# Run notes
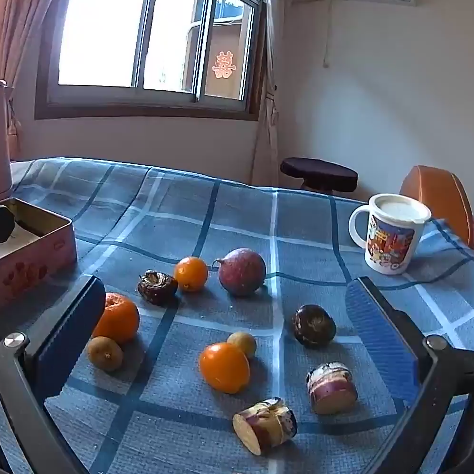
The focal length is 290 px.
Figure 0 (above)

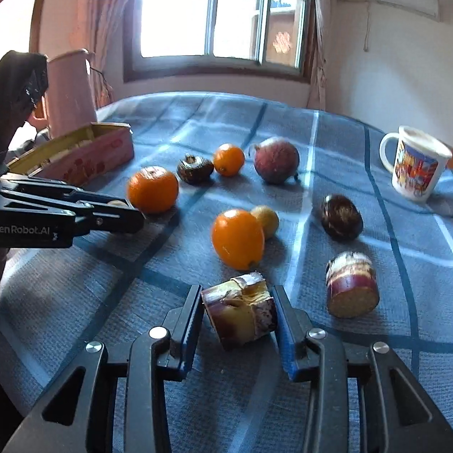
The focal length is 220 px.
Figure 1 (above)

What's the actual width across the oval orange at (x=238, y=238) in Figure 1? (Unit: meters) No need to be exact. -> My estimate is 0.03 metres.
